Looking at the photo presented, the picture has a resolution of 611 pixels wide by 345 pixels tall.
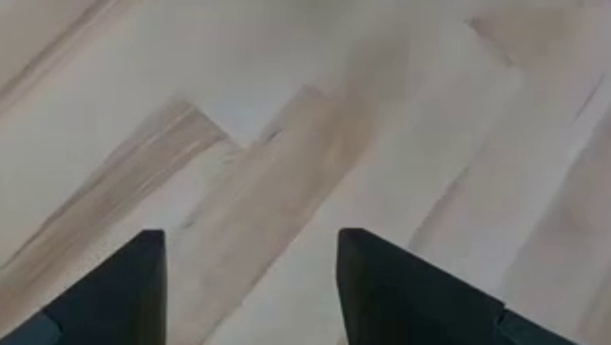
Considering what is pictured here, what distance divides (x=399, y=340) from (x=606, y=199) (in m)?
0.309

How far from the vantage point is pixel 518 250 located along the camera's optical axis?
0.334m

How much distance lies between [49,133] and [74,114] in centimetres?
1.5

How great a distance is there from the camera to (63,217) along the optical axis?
261 millimetres

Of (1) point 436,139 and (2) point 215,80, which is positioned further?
(1) point 436,139

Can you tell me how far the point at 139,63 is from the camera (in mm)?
289

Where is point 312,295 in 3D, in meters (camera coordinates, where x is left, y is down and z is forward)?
(-0.002, 0.055, 0.292)

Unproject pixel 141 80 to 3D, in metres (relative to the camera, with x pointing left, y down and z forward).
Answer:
(0.077, -0.043, 0.287)

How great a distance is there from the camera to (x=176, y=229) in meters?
0.277

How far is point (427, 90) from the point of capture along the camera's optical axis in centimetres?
33.9

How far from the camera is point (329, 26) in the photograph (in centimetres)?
32.9

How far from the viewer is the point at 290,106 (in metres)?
0.310

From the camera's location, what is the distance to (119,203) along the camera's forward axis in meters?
0.271

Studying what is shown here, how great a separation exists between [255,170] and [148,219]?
0.055 metres

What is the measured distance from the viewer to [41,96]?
26.9cm

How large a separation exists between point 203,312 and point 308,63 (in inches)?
5.21

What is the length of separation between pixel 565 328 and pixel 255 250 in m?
0.158

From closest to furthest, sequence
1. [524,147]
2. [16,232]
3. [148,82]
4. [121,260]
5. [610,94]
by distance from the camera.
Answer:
[121,260], [16,232], [148,82], [524,147], [610,94]

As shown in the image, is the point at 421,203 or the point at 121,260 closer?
the point at 121,260

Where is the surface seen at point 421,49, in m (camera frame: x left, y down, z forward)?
(-0.059, -0.065, 0.343)

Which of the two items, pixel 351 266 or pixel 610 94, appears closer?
pixel 351 266

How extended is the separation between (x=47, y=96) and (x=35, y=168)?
3.4 centimetres

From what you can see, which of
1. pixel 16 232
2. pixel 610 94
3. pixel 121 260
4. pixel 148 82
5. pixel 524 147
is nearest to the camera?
pixel 121 260
